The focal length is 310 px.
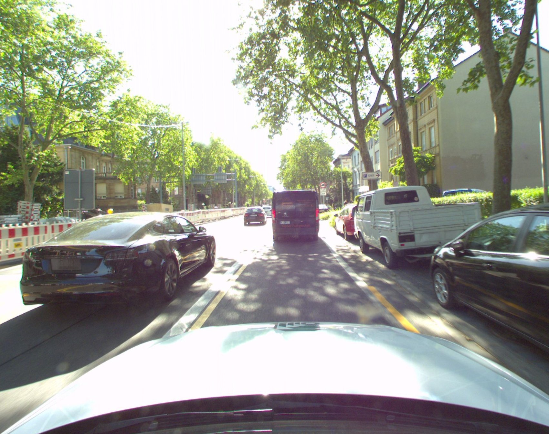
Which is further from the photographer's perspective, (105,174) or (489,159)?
(105,174)

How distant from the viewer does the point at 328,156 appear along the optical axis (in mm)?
64856

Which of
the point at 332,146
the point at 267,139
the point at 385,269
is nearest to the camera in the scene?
the point at 385,269

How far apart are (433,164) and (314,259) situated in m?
25.4

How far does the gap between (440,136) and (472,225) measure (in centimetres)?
2784

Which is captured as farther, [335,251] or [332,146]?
[332,146]

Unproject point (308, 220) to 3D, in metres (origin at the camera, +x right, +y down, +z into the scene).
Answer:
(1.42, 0.11, 12.79)

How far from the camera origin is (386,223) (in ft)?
22.9

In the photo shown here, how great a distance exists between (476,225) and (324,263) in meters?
4.70

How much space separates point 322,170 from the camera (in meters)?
66.2

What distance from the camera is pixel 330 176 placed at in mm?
67345

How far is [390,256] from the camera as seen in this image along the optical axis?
703cm

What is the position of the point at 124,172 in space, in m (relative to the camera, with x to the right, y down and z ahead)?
(-21.14, -6.27, 45.53)

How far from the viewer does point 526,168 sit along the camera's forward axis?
2686cm

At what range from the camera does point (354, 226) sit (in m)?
10.4

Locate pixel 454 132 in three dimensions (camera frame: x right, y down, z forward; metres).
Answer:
(16.31, -7.54, 27.09)

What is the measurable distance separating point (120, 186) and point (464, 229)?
5489 centimetres

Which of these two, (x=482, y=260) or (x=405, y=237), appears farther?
(x=405, y=237)

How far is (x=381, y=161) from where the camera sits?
42.7 meters

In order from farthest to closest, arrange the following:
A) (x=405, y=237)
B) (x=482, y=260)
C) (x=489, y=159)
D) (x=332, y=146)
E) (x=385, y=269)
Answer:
(x=332, y=146) > (x=489, y=159) > (x=385, y=269) > (x=405, y=237) > (x=482, y=260)

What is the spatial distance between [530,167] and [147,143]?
41.8 meters

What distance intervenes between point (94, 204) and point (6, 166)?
83.9ft

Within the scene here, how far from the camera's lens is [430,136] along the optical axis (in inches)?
1156
